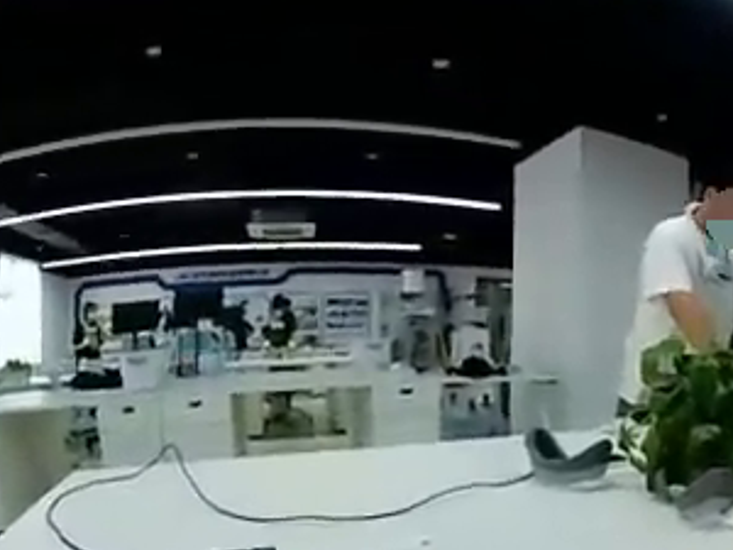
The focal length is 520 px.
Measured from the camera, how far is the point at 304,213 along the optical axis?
6.231 metres

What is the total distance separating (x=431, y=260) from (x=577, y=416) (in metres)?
3.747

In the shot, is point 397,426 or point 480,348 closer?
point 397,426

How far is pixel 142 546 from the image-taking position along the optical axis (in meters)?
0.605

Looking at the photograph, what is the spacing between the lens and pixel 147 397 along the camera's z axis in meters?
2.587

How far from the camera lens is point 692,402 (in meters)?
0.680

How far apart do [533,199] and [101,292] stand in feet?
17.979

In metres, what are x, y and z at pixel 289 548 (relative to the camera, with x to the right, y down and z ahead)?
(-0.115, 0.340, 0.597)

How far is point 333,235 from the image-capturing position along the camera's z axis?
6.400 metres

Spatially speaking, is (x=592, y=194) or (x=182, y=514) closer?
(x=182, y=514)

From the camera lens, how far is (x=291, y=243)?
637.6cm

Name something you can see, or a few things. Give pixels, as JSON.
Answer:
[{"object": "black cable", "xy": [247, 519]}]

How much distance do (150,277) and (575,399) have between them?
5483mm

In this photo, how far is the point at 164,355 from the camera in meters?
3.008

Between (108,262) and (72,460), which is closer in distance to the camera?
(72,460)

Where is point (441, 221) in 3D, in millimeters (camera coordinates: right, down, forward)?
(849, -641, 6066)

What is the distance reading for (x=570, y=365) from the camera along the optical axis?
302.5 cm

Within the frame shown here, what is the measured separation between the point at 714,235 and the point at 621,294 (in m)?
1.670
